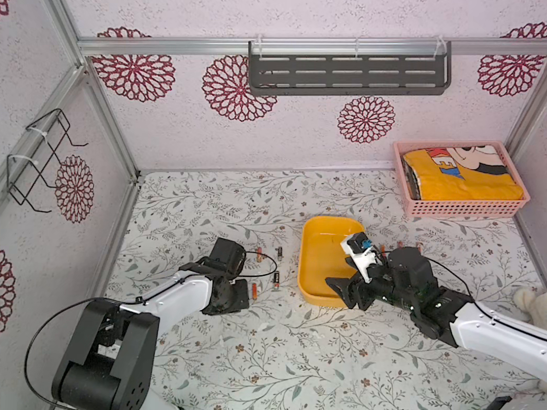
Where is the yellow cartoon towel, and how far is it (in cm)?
(463, 173), 113.8 cm
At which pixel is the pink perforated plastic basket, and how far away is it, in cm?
(439, 179), 109.0 cm
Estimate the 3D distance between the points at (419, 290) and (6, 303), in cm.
77.3
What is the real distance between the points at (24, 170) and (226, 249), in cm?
41.6
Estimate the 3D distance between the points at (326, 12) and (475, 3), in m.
0.34
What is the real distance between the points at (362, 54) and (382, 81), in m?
0.08
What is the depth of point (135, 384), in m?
0.46
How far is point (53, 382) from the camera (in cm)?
45.5
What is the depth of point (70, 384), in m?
0.45
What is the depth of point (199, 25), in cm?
92.8
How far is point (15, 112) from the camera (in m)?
0.77
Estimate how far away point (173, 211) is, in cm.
114.6
